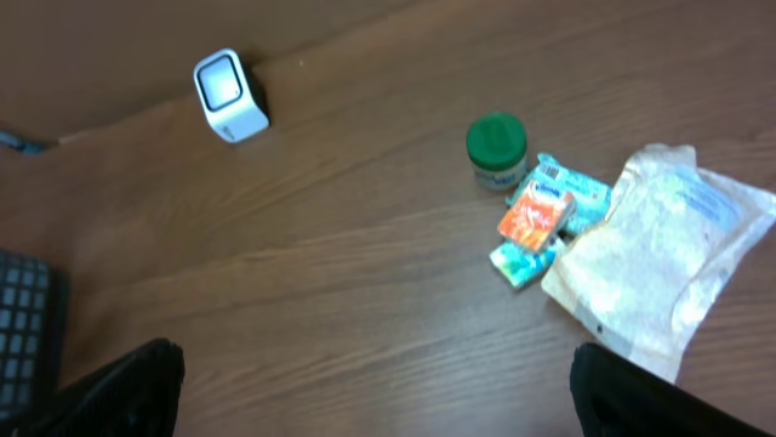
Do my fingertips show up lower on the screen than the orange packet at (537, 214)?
yes

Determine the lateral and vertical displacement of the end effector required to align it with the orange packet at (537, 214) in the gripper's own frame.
right: 6.4 inches, down: 4.0 inches

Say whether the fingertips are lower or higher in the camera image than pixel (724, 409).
higher

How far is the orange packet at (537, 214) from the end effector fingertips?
14.6 inches

